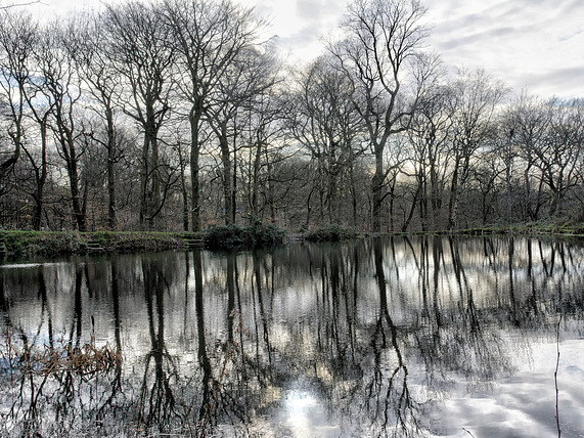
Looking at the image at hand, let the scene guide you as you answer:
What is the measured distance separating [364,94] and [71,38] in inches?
708

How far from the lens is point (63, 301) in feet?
26.3

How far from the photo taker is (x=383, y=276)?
10.3 m

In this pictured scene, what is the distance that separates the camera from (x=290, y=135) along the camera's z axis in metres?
31.5

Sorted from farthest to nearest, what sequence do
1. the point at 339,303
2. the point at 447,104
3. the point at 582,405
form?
the point at 447,104, the point at 339,303, the point at 582,405

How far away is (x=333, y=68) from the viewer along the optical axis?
28568mm

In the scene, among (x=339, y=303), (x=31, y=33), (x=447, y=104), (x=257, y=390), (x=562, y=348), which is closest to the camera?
(x=257, y=390)

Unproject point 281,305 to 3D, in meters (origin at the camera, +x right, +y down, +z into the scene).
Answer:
(-0.17, 1.45, 7.15)

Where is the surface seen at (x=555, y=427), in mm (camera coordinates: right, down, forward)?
(1706, 1345, 2693)

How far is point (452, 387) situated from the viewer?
3.42 m

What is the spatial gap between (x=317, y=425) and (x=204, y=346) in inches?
88.6

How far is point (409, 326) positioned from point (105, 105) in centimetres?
2538

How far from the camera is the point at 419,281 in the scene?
30.3 ft

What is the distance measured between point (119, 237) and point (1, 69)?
37.0 ft

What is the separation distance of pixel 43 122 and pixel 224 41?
11038 mm

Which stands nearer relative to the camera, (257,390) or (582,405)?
(582,405)

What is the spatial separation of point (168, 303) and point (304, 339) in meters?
3.40

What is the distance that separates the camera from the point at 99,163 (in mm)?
34454

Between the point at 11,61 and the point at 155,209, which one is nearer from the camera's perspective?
the point at 11,61

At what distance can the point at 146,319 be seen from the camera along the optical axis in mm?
6275

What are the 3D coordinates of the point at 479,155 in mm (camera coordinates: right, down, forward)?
(17079, -5828, 38215)

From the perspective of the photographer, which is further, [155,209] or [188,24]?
[155,209]

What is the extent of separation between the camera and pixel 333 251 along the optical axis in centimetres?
1940
